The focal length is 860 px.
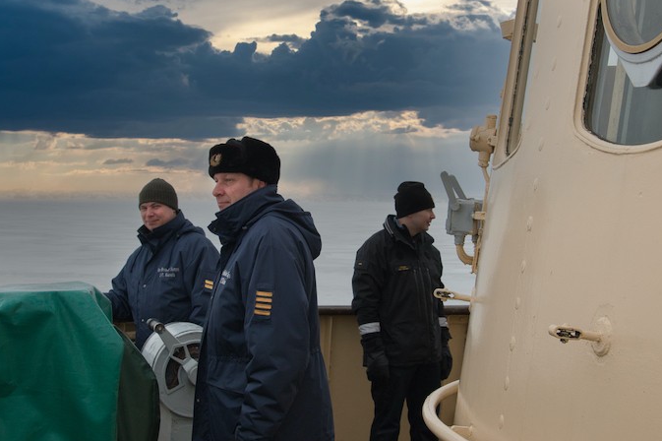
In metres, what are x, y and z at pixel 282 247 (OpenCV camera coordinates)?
(-0.15, 0.08, 2.69)

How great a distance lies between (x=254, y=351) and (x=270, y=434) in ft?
0.85

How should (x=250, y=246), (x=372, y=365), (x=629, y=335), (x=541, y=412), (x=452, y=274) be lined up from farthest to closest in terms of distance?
(x=452, y=274)
(x=372, y=365)
(x=250, y=246)
(x=541, y=412)
(x=629, y=335)

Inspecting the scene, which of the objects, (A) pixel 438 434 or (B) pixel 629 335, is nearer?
(B) pixel 629 335

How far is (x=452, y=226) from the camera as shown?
115 inches

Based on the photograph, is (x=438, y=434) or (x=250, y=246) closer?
(x=438, y=434)

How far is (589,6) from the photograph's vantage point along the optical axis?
5.60 feet

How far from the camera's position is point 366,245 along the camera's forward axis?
463cm

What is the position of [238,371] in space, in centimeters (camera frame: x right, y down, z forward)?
(-29, 48, 272)

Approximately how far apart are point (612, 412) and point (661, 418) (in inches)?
4.5

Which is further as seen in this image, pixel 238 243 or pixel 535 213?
pixel 238 243

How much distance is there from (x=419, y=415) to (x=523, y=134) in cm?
317

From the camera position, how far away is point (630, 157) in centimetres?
141

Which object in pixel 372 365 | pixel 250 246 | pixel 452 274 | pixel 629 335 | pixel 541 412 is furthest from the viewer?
pixel 452 274

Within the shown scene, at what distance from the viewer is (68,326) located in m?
2.83

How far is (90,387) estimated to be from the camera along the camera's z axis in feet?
9.17

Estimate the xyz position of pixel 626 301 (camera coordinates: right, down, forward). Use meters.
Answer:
(0.46, 0.13, 1.34)

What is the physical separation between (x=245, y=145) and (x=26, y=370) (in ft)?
3.36

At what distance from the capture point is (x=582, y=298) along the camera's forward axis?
1.46 m

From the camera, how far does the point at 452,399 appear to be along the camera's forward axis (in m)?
5.49

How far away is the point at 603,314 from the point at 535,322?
0.26 meters

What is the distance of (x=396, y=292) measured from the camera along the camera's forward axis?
15.1 feet

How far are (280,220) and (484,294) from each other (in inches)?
35.7
